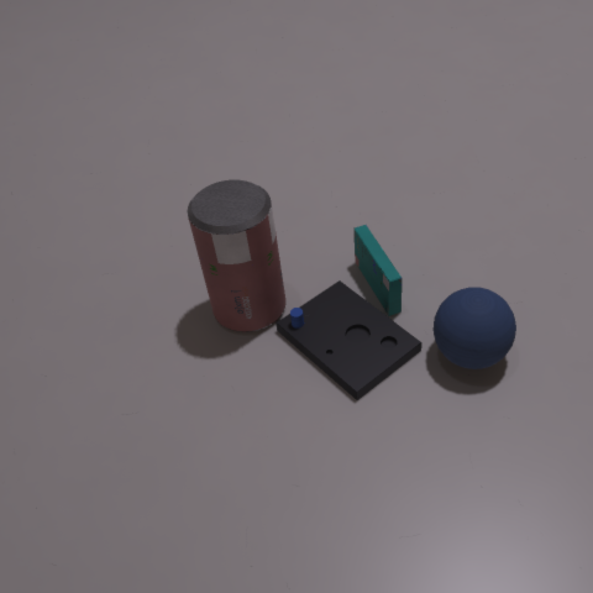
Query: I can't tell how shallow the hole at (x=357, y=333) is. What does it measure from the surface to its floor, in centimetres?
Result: about 0.5 centimeters
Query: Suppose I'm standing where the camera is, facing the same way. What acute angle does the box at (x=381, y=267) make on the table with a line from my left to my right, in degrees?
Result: about 70 degrees
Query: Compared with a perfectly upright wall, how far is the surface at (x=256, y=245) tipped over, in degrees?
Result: about 0 degrees
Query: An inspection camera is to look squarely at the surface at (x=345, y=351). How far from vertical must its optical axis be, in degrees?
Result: about 0 degrees
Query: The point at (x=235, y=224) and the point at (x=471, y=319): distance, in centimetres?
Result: about 19.5 centimeters
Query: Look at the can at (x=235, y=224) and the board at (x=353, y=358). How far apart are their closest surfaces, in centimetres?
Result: about 0.6 centimeters
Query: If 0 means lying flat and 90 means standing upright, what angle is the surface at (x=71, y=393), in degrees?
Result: about 0 degrees
